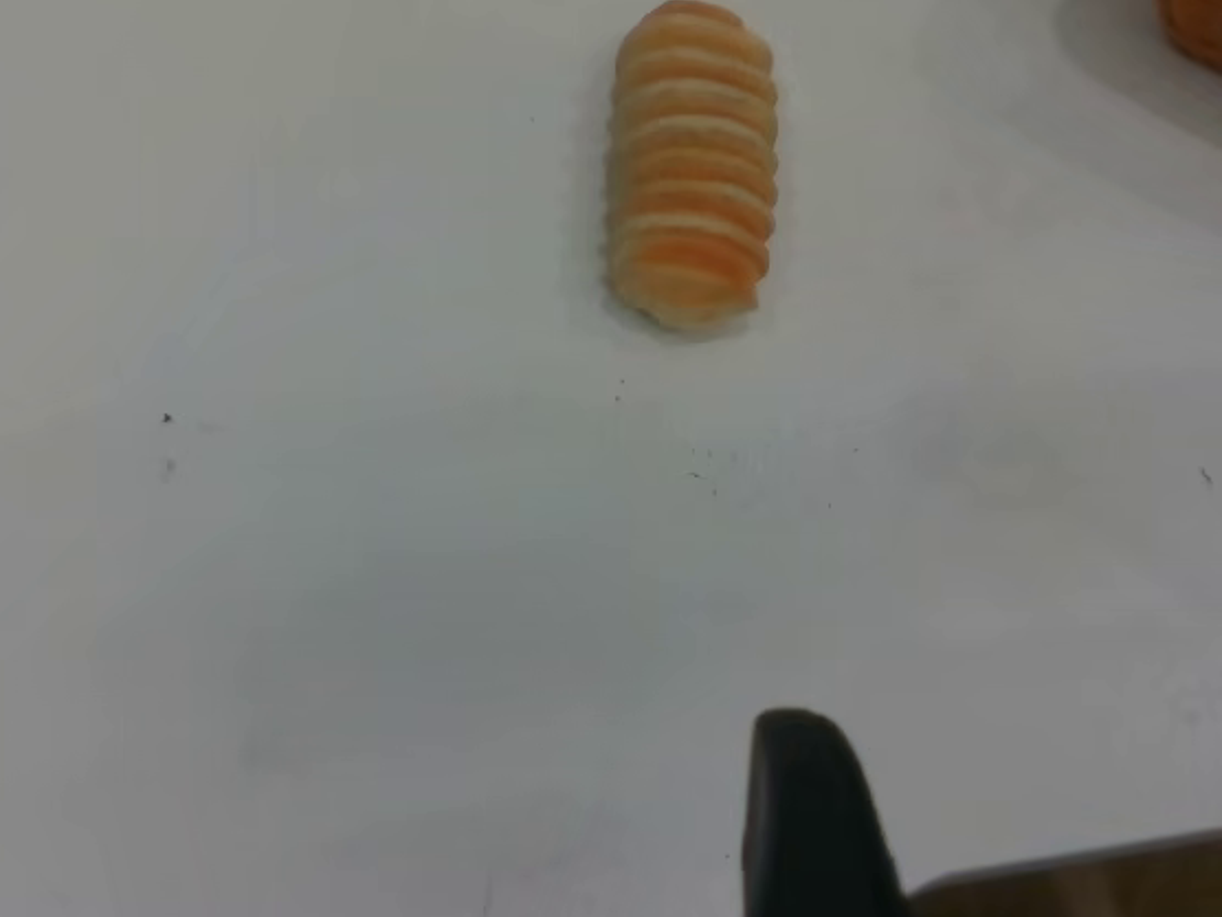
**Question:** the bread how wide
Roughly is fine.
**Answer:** 6 cm

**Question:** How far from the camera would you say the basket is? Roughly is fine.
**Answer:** 55 cm

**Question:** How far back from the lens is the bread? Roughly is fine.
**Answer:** 49 cm

